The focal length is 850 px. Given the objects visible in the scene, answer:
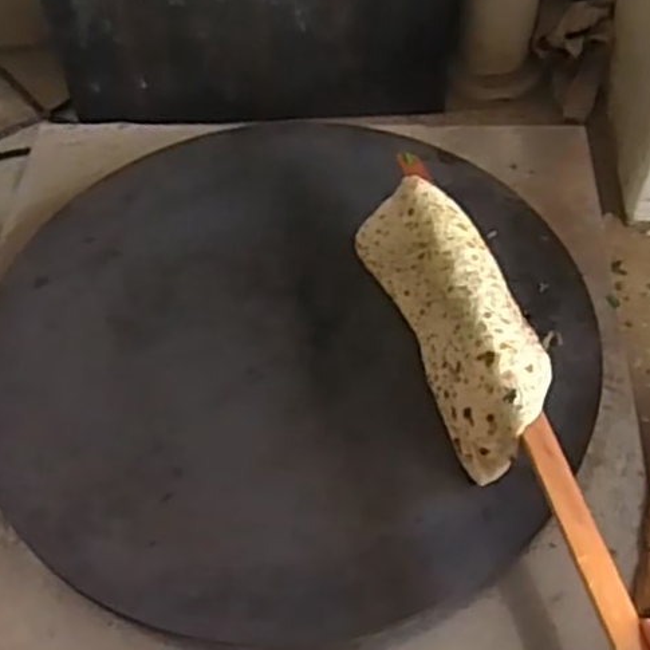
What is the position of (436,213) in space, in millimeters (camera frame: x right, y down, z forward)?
(92, -91, 697)

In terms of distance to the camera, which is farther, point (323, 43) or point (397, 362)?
point (323, 43)

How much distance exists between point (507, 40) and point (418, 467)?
0.702 meters

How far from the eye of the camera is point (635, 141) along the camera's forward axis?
1.012 meters

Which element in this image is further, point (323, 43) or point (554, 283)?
point (323, 43)

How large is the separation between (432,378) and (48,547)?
1.025 ft

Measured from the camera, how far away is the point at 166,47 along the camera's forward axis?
3.575 ft

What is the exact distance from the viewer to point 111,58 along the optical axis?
3.617 feet

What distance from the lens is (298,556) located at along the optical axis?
59.1 cm

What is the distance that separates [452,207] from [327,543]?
298 mm

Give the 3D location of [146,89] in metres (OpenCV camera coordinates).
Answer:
(-0.232, -0.307, 1.132)

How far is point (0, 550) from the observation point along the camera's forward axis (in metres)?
0.658

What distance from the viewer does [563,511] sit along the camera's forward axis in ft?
1.763

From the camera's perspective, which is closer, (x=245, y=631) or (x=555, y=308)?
(x=245, y=631)

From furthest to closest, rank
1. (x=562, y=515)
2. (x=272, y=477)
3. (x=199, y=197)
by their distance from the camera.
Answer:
(x=199, y=197) → (x=272, y=477) → (x=562, y=515)

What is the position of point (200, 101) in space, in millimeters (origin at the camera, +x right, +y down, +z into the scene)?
(-165, -297, 1147)

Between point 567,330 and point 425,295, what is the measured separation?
0.125 meters

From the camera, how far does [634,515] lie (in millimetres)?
650

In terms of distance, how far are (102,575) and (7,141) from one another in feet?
2.467

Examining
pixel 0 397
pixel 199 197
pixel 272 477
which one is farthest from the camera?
pixel 199 197

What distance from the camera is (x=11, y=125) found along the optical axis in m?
1.181

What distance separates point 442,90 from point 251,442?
26.26 inches

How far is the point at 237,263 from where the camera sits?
76.5 centimetres
